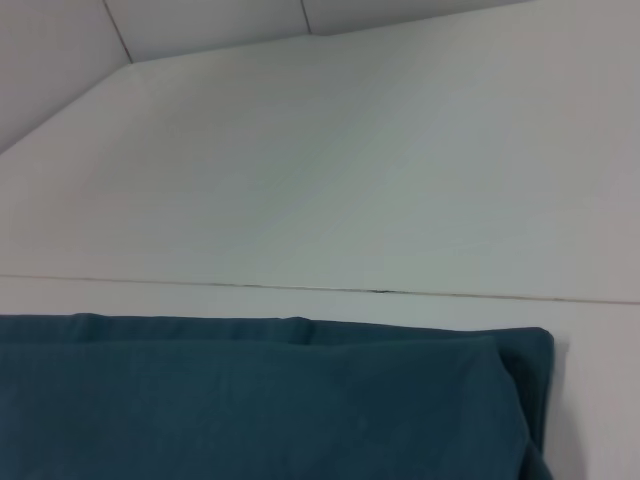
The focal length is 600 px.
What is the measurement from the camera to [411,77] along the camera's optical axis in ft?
2.32

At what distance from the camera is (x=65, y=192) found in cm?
71.8

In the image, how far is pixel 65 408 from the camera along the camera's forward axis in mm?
412

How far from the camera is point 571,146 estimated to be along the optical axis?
1.627 ft

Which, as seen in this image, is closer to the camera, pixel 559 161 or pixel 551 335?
pixel 551 335

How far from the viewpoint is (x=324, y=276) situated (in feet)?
1.47

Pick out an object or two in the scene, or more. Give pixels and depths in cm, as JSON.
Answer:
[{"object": "shirt", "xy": [261, 399], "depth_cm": 36.9}]

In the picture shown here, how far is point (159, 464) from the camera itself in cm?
35.1

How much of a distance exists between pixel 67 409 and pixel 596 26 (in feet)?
2.11

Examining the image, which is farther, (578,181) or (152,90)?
(152,90)

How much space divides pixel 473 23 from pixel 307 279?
0.50 metres

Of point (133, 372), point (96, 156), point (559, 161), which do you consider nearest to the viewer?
point (133, 372)

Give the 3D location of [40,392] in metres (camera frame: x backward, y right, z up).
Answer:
(-0.432, -0.202, -0.106)

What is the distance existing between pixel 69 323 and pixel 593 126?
1.508 feet

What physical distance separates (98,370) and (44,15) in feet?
2.46

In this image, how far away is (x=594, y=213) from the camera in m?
0.42

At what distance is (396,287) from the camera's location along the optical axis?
1.363 ft

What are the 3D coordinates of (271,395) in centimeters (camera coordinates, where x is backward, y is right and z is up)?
(-36.9, -3.3, -9.3)
